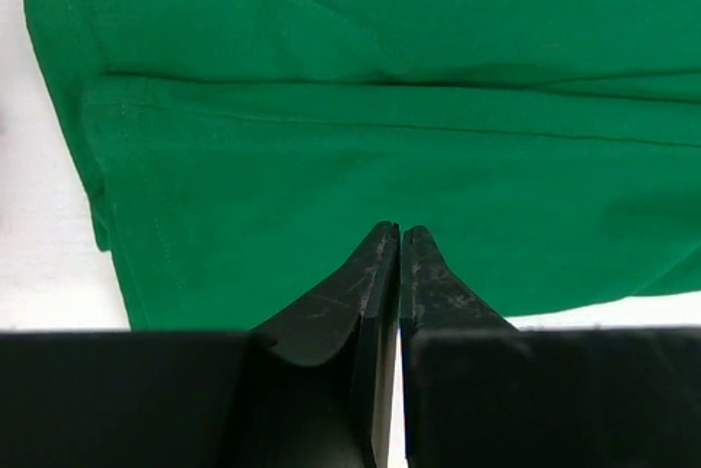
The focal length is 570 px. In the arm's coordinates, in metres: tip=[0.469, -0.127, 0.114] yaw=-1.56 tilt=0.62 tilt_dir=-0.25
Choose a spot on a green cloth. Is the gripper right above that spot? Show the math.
Green cloth: at (650, 121)
Going straight down, the gripper lands at: (370, 144)
Offset right in the image ≈ 0.121 m
Offset up in the image ≈ 0.005 m
Image right, in the arm's axes = (cos(yaw), sin(yaw)) = (cos(-1.56), sin(-1.56)) = (0.011, -1.000)
Image up, in the arm's axes = (-sin(yaw), cos(yaw)) = (1.000, 0.011)
Move = offset right × image right + offset up × image up = 0.121 × (0.011, -1.000) + 0.005 × (1.000, 0.011) = (0.006, -0.121) m
Target = tip + move = (0.469, -0.127) + (0.006, -0.121) = (0.475, -0.248) m
Length of the move = √(0.006² + (-0.121)²) = 0.121 m
Lined up (within 0.02 m)? 0.121 ≥ 0.02, so no
